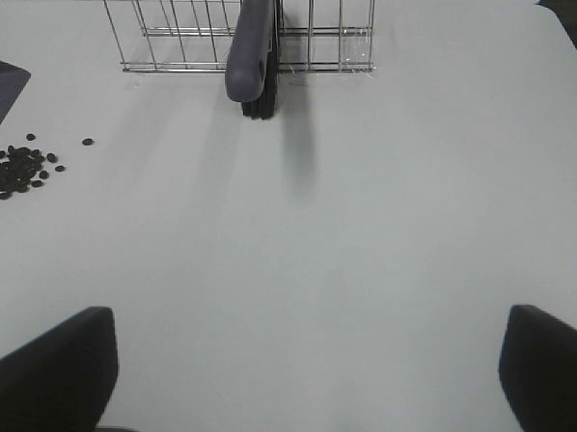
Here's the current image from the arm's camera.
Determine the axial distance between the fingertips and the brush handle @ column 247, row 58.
27.8 centimeters
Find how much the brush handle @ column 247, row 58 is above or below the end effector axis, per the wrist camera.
Up by 5.3 centimeters
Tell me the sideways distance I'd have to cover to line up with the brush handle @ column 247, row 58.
Left by 4.0 centimeters
